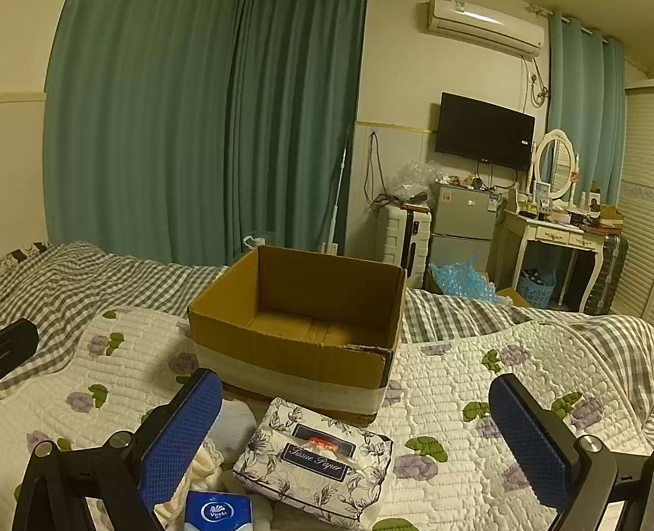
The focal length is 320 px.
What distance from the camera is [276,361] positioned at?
0.297 meters

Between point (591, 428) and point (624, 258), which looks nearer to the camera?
point (591, 428)

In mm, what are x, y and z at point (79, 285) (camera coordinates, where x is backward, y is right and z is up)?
(-490, -486, -30)

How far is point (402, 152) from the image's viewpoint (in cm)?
203.7

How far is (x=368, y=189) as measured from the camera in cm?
215.1

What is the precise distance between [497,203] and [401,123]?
0.830 m

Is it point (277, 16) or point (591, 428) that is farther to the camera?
point (277, 16)

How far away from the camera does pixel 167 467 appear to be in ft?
0.217

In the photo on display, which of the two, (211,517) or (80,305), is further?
(80,305)

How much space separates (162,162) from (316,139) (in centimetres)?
110.7

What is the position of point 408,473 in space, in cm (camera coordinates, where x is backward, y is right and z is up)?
(-25.9, 7.6, -20.3)

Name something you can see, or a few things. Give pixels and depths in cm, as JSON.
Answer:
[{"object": "dressing table", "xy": [555, 232], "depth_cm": 166.8}, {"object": "floral tissue pack", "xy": [316, 462], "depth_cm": 21.3}, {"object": "small fridge", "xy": [464, 222], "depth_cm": 177.1}, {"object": "small blue tissue packet", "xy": [219, 529], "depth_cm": 16.3}, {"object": "quilt", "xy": [462, 451], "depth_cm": 27.7}]

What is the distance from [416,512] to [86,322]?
21.57 inches

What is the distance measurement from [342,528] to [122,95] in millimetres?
1497

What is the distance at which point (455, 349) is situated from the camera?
1.403 ft

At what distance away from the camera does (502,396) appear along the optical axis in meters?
0.087

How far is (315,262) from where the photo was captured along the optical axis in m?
0.452

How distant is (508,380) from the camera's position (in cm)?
8.7
